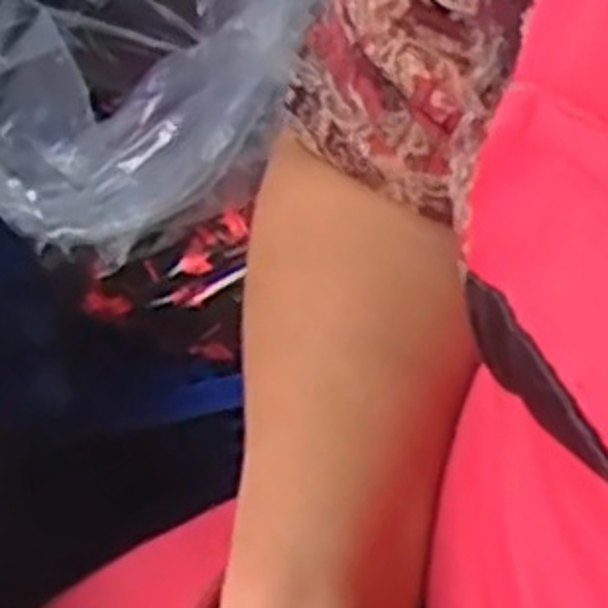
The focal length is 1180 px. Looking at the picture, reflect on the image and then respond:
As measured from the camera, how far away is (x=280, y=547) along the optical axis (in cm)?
28.3

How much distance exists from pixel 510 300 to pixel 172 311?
52.9 centimetres

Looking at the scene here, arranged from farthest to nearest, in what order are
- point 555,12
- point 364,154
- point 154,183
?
point 154,183 > point 364,154 > point 555,12

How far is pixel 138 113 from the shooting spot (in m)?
0.673

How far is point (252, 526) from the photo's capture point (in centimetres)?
29.5

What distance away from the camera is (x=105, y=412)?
75.4 cm

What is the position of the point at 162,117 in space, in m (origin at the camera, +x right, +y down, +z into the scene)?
(-0.078, -0.103, 0.661)

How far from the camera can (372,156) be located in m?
0.369

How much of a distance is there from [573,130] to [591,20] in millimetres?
19

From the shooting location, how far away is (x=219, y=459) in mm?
819

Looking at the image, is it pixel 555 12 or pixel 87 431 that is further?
pixel 87 431

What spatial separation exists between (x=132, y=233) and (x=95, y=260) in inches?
2.26

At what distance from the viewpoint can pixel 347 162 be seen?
0.382 m

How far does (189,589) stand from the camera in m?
0.433

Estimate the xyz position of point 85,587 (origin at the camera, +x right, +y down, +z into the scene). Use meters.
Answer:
(-0.085, 0.111, 0.467)

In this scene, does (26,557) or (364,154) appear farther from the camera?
(26,557)

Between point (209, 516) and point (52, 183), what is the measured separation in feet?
0.910

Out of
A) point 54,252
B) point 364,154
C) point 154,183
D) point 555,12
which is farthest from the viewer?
point 54,252

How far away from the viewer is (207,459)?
814 mm

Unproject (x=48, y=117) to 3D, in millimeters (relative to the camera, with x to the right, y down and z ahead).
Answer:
(-148, -108, 698)

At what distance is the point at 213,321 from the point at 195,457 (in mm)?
109

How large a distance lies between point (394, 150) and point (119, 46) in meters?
0.452
